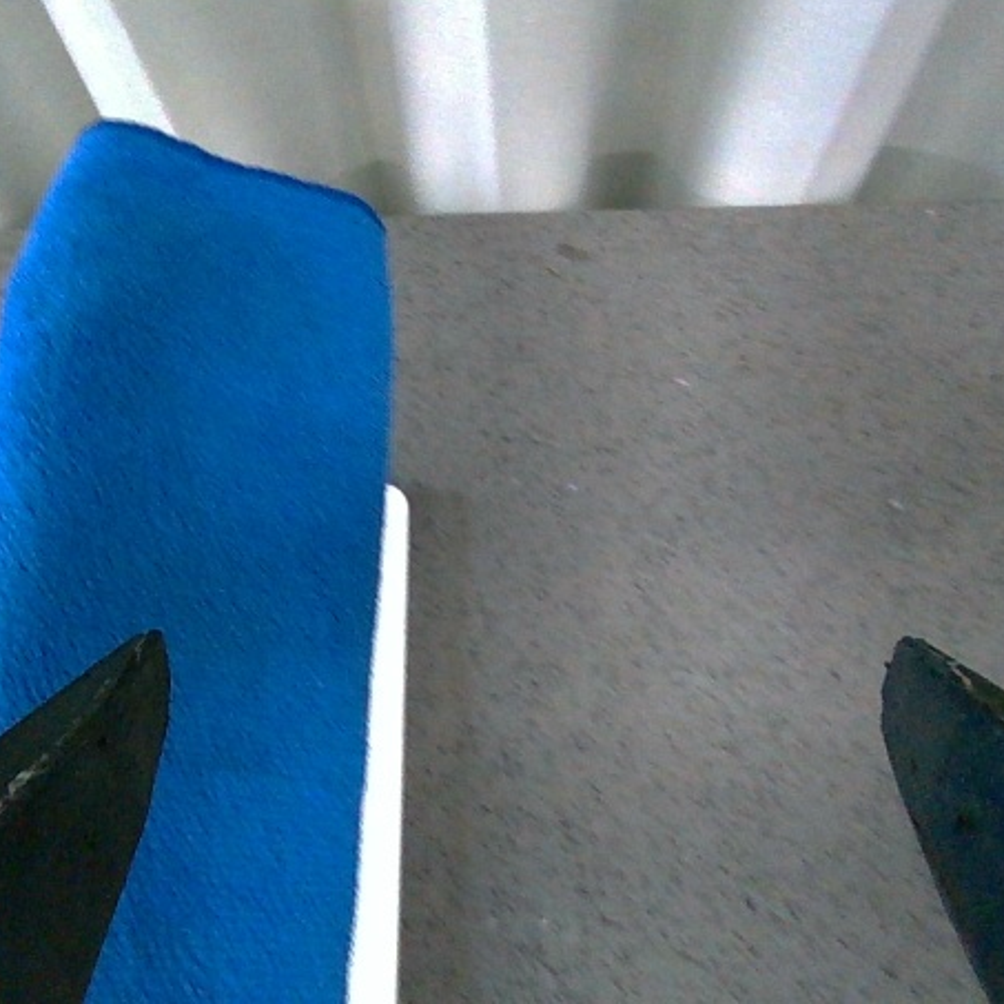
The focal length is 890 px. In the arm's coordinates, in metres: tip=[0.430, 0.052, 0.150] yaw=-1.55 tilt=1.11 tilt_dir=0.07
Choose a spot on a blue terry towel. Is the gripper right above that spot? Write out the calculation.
Blue terry towel: pixel (178, 462)
Where the gripper would land: (517, 930)
Error right in the image ≈ -0.082 m
Error up in the image ≈ 0.091 m
Image right, in the arm's axes = (cos(yaw), sin(yaw)) = (cos(-1.55), sin(-1.55)) = (0.021, -1.000)
Image up, in the arm's axes = (-sin(yaw), cos(yaw)) = (1.000, 0.021)
Move = error right * image right + error up * image up = -0.082 * (0.021, -1.000) + 0.091 * (1.000, 0.021) = (0.089, 0.084) m
Target = tip + move = (0.430, 0.052) + (0.089, 0.084) = (0.519, 0.136) m
Distance to move = sqrt(0.089^2 + 0.084^2) = 0.122 m
Lined up (within 0.02 m)? 0.122 >= 0.02, so no
